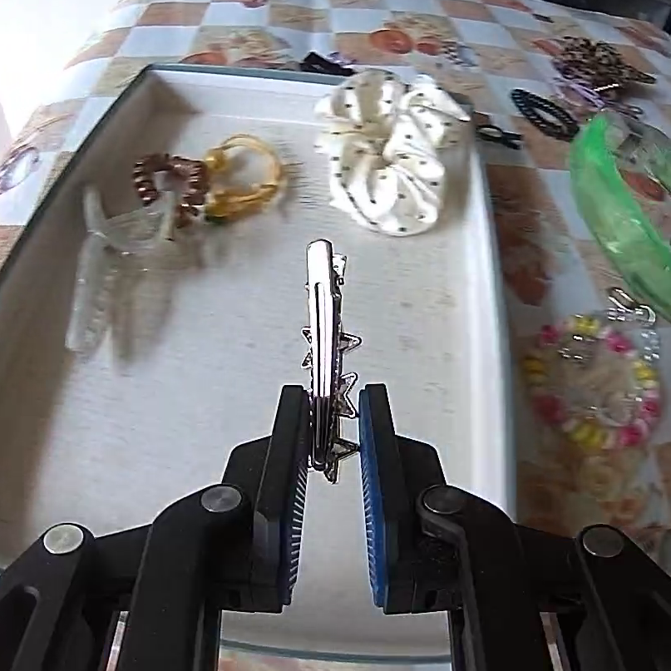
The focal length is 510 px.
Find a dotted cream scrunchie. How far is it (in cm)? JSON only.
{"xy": [382, 136], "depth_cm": 27.0}
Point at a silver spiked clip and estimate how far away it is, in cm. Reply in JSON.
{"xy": [328, 339], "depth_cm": 13.3}
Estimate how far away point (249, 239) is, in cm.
24.8
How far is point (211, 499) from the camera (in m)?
0.074
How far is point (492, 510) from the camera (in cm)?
7.1
